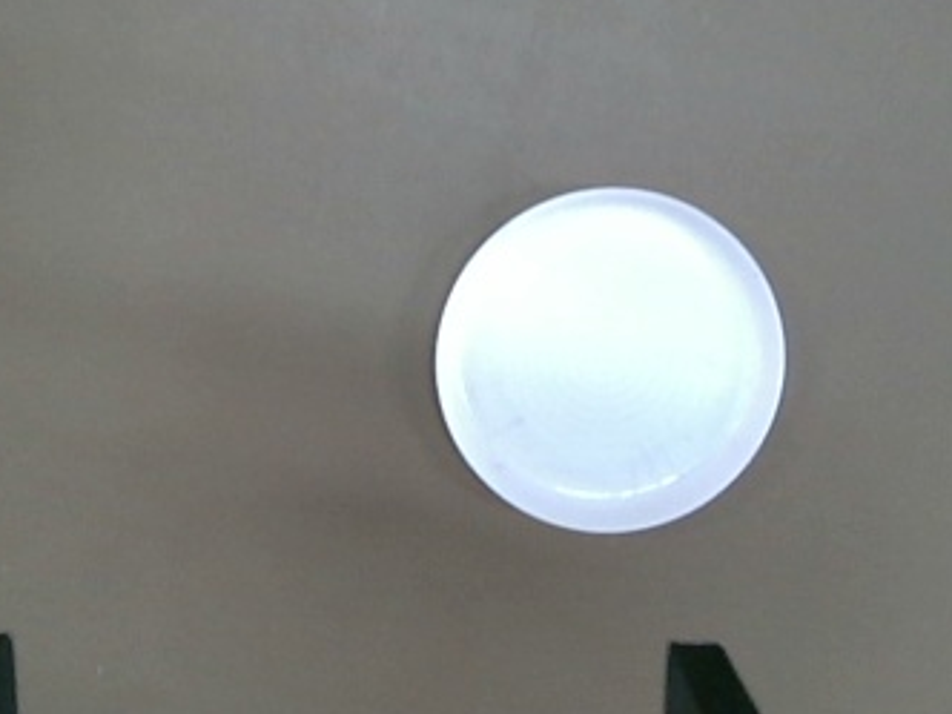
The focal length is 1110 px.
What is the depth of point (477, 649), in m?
0.622
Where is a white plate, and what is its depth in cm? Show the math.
Location: (612, 359)
Edge pixels: (437, 361), (784, 361)
Span in pixels = 784 - 437 = 347 px
Physical span: about 18.3 cm
Distance = focal length * physical span / span in pixels = 1110 * 18.3 / 347 = 58.5 cm
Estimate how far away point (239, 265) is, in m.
0.602
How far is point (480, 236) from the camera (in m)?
0.599
